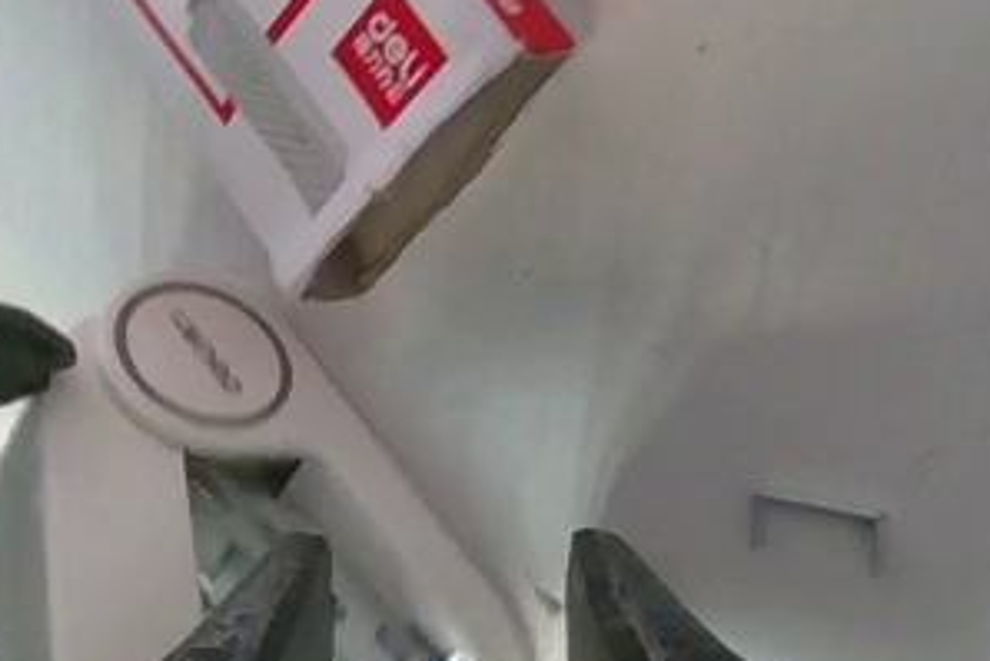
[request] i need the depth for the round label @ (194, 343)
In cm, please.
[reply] 16.1 centimeters or so.
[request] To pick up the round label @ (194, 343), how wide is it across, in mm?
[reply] It measures about 21 millimeters.
